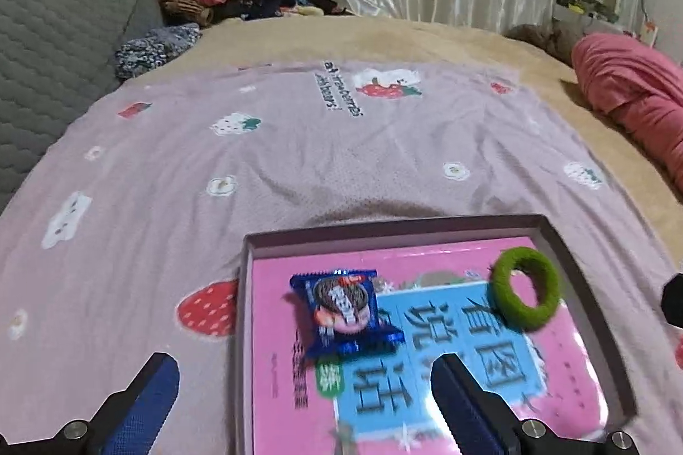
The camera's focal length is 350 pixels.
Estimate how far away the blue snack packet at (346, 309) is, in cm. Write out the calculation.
Real span ≈ 6.6 cm
Opposite edges: (339, 270), (355, 354)
Span in the image = √((355 − 339)² + (354 − 270)²) = 86 px
Depth = focal length × real span ÷ span in the image = 350 × 6.6 ÷ 86 = 26.9 cm
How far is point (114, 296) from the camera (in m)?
0.284
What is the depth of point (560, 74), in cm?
77.0
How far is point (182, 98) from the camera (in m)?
0.554
